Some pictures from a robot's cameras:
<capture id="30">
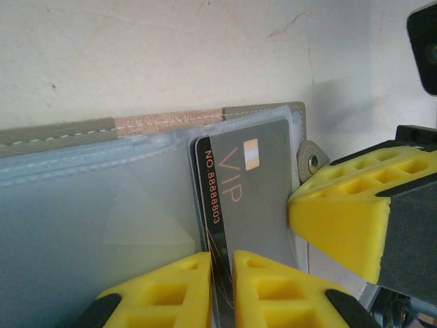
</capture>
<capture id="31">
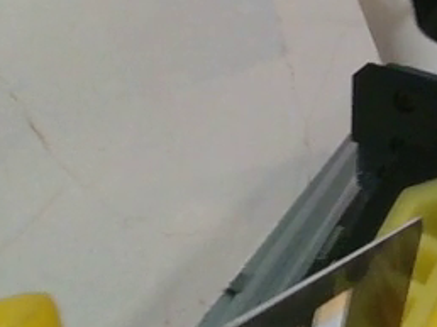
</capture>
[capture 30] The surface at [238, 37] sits 10.7 cm from the camera.
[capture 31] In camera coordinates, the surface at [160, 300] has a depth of 32.0 cm.
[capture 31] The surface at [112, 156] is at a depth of 31.0 cm.
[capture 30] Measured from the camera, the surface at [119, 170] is 7.7 cm away.
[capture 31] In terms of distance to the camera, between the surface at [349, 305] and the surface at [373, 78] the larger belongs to the surface at [373, 78].
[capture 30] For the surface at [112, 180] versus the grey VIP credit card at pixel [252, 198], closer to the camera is the surface at [112, 180].
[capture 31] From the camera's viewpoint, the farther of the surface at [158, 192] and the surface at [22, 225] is the surface at [158, 192].
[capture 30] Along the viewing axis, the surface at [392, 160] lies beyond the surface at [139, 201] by 3.9 cm.
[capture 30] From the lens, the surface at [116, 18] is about 7.3 cm away.
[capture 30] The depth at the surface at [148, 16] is 7.9 cm.
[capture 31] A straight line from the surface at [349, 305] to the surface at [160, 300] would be 21.8 cm long.
